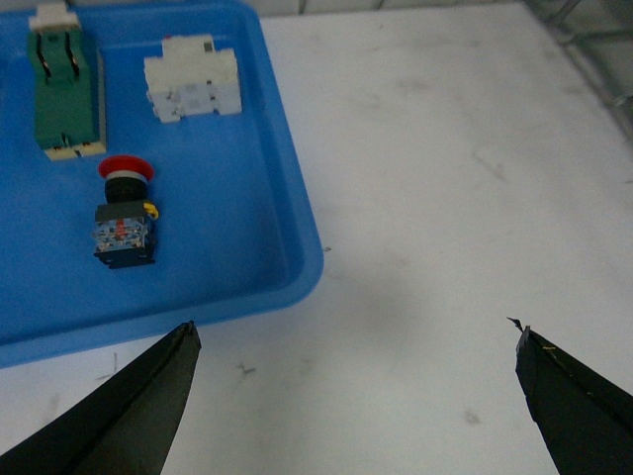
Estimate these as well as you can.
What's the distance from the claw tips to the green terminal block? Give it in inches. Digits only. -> 12.9
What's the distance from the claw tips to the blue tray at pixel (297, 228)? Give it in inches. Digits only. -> 7.2
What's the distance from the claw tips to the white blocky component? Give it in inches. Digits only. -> 11.5
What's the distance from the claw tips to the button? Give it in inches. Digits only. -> 8.7
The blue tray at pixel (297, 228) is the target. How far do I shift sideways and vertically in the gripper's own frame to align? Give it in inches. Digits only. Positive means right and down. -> (-0.9, 2.4)
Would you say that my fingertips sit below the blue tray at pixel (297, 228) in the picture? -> yes
